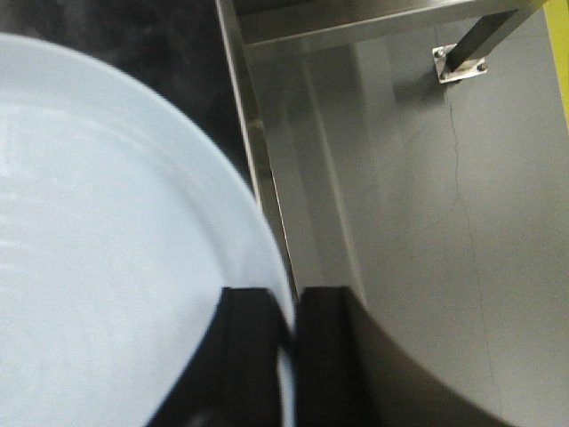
How far is pixel column 464, row 232 located from pixel column 76, row 90?
a. 146 centimetres b. 58 centimetres c. 92 centimetres d. 232 centimetres
c.
Which is closer to the camera if you compare pixel column 76, row 90 and pixel column 464, row 232?
a. pixel column 76, row 90 b. pixel column 464, row 232
a.
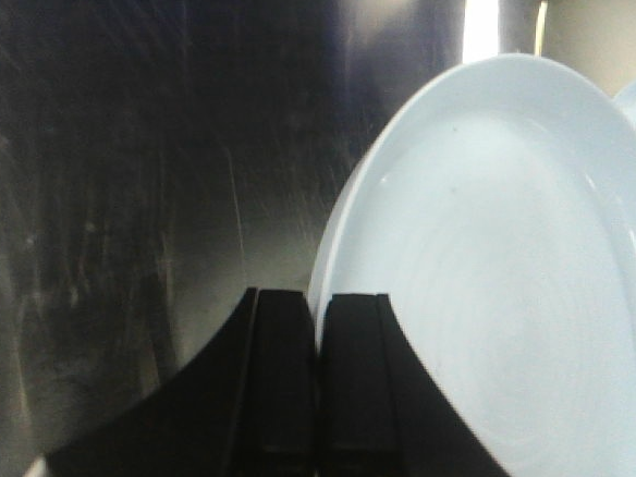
How far is pixel column 592, row 191 located from pixel column 500, row 203?
a. 5 centimetres b. 7 centimetres
a.
Which is closer to the camera if you compare pixel column 147, row 28 and pixel column 592, row 191?
a. pixel column 592, row 191 b. pixel column 147, row 28
a.
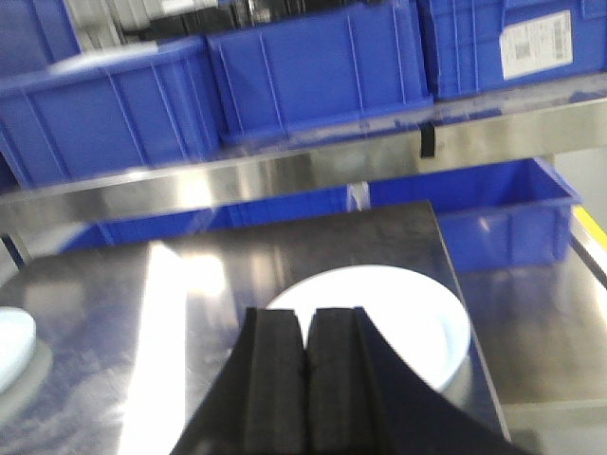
How far is pixel column 59, row 168 located from pixel column 291, row 312?
a. 18 centimetres b. 144 centimetres c. 35 centimetres d. 71 centimetres
d.
Which is closer to the camera if you compare pixel column 460, row 377 and pixel column 291, row 312?
a. pixel column 460, row 377 b. pixel column 291, row 312
b.
